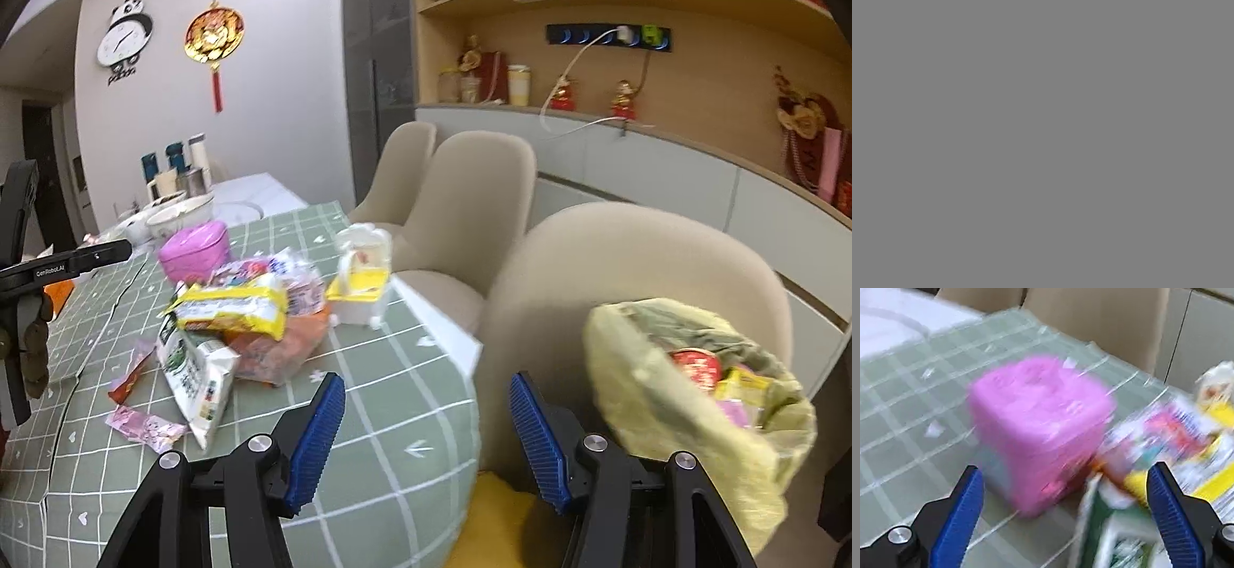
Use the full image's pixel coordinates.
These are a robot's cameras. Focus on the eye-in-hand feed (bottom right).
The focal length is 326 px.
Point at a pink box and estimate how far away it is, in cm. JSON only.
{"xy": [1040, 425], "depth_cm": 18.1}
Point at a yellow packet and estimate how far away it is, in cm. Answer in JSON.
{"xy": [1214, 472], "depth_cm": 19.4}
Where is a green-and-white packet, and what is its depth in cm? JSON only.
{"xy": [1120, 547], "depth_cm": 17.4}
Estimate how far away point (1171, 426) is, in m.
0.246
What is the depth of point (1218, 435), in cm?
23.6
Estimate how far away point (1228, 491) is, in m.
0.178
